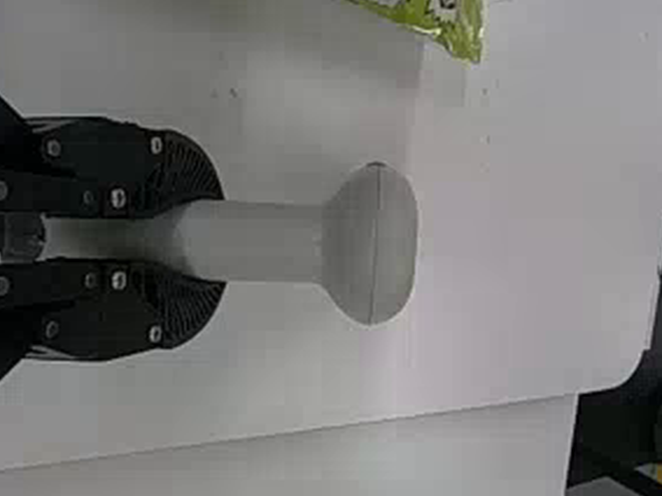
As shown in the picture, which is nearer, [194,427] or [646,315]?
[194,427]

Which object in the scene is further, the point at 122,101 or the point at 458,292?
the point at 458,292

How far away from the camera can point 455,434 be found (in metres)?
0.375

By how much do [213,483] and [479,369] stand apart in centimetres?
18.1

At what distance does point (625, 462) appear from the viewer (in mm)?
1769

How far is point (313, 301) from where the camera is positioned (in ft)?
0.920

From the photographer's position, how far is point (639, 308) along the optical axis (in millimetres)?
416

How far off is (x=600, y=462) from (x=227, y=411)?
134.3 centimetres

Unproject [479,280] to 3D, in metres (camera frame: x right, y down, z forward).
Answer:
(0.098, 0.022, 0.329)

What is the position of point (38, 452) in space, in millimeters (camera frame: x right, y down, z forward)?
(-127, 90, 235)

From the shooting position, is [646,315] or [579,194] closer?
[579,194]

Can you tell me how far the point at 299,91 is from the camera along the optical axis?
258 mm

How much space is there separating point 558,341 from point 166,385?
28.0 centimetres

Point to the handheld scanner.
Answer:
[369, 243]

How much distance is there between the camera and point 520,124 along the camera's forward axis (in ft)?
1.068

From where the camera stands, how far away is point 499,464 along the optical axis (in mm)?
404

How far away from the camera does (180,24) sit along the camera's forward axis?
0.230m

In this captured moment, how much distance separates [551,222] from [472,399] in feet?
0.452
